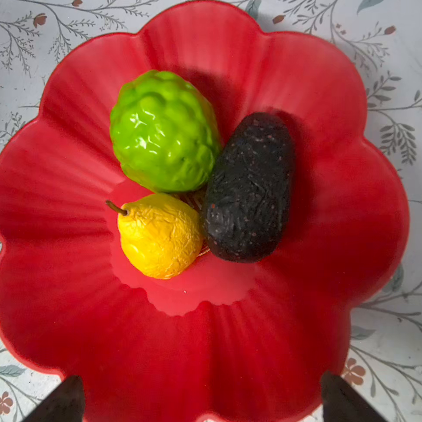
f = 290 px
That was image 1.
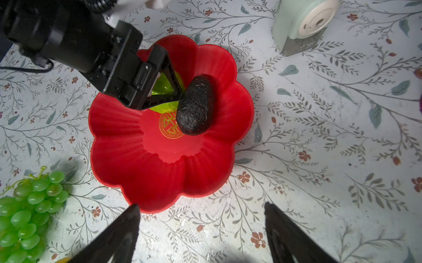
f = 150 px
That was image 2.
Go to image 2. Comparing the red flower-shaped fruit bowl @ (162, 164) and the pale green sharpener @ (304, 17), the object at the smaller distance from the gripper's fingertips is the red flower-shaped fruit bowl.
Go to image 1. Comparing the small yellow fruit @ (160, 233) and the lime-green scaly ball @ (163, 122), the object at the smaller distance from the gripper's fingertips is the small yellow fruit.
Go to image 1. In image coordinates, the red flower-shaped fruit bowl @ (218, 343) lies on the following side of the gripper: right.
